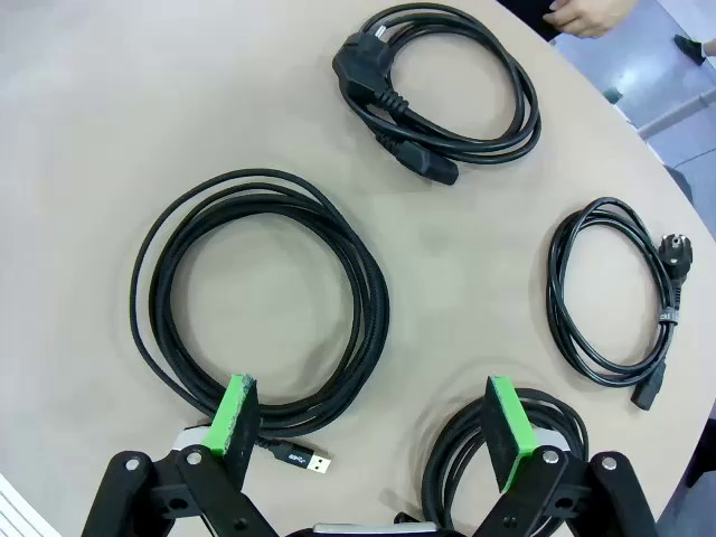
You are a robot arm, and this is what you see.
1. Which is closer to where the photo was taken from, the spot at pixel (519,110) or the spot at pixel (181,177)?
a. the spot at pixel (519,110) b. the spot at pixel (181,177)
b
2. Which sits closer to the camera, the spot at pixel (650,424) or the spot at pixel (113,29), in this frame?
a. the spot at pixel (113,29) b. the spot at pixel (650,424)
a
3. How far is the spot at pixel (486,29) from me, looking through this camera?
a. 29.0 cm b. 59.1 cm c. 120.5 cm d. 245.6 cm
a
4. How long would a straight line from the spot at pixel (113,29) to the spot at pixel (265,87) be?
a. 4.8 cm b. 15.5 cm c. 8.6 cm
b
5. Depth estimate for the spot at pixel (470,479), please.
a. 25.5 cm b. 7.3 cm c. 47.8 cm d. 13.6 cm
a
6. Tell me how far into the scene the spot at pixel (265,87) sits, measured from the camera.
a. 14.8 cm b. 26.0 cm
b
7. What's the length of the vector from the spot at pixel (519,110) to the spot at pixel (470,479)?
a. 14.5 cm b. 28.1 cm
b
